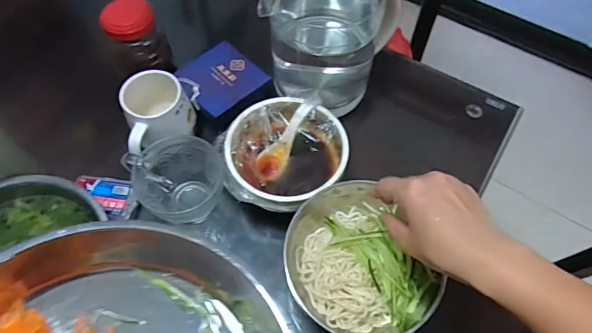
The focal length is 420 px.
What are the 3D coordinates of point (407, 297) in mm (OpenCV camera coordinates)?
(123, 145, 457)

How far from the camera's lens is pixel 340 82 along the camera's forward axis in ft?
2.085

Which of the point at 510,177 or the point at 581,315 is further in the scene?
the point at 510,177

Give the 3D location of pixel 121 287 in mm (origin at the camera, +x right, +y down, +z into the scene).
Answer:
(-153, 106, 363)

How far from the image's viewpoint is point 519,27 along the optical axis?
6.282 ft

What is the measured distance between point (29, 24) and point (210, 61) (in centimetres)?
67.4

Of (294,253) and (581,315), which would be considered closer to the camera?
(581,315)

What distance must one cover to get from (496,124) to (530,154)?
5.267 feet

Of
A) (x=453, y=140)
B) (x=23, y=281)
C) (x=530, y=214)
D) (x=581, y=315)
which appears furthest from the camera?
(x=530, y=214)

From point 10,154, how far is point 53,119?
73.7 cm

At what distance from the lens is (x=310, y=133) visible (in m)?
0.555

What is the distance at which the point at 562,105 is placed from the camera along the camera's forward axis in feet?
6.190

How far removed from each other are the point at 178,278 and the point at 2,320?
0.134 meters

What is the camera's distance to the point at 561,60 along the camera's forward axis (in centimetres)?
184.5

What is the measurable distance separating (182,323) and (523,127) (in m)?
2.080

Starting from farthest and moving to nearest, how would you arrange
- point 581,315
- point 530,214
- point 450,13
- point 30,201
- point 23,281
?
point 450,13
point 530,214
point 30,201
point 23,281
point 581,315

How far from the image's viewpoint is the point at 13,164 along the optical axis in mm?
512

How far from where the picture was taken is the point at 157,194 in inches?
21.35

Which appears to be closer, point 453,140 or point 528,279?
point 528,279

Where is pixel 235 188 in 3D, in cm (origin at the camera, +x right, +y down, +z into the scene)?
(-7.3, 2.7, 50.5)

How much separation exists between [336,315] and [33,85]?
3.357 feet

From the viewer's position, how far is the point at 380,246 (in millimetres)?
466

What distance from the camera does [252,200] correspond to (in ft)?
1.639
